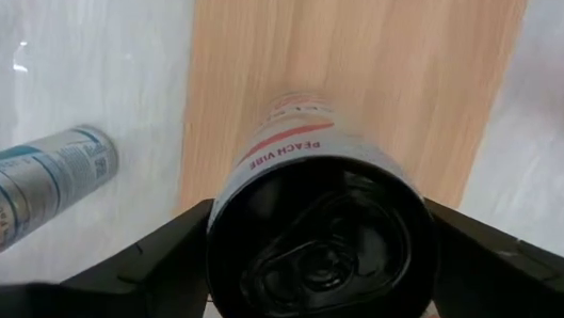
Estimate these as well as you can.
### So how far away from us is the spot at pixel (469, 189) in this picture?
About 11.1 in

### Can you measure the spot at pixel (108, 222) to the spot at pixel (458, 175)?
About 11.4 in

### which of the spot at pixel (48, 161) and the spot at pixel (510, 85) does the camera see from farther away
The spot at pixel (510, 85)

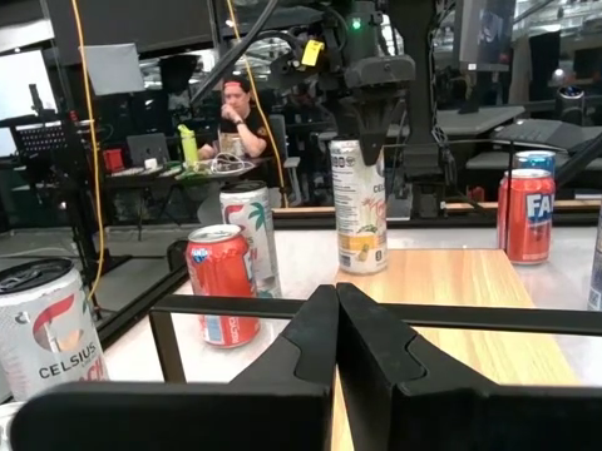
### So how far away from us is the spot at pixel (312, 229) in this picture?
About 31.8 in

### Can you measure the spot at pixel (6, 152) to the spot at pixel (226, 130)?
About 106.3 in

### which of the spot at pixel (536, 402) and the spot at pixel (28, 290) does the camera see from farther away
The spot at pixel (28, 290)

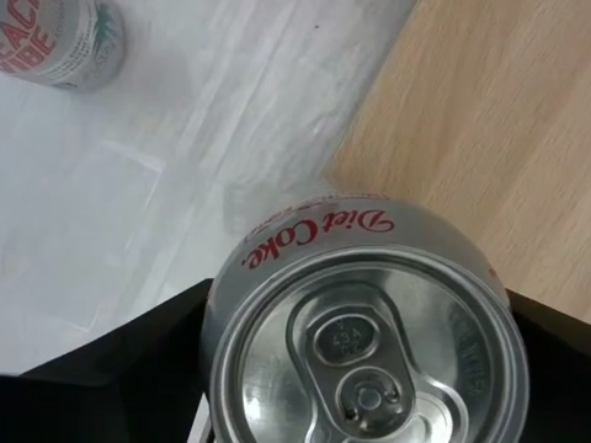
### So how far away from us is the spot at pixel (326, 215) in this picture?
About 3.1 in

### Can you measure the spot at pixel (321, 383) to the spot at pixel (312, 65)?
About 7.1 in

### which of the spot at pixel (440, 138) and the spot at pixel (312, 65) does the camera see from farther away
The spot at pixel (312, 65)

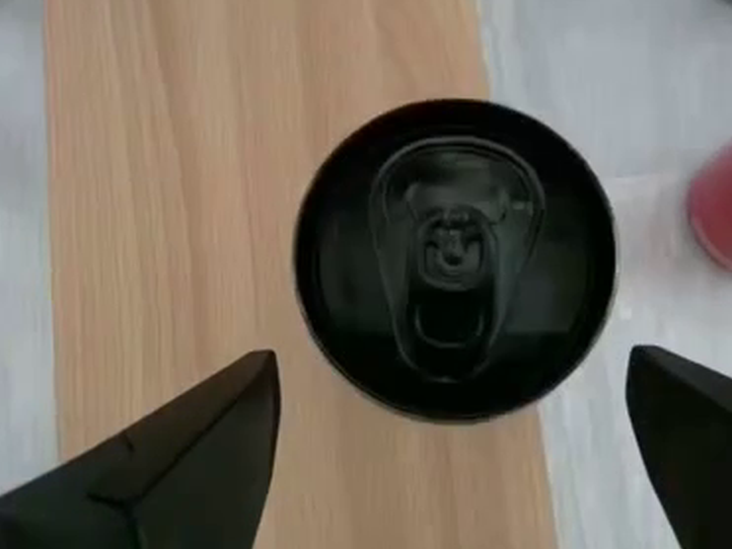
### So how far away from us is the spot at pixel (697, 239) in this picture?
About 11.6 in

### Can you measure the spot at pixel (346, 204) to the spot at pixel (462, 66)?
About 7.5 in

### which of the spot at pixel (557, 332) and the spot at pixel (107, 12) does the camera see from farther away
The spot at pixel (107, 12)

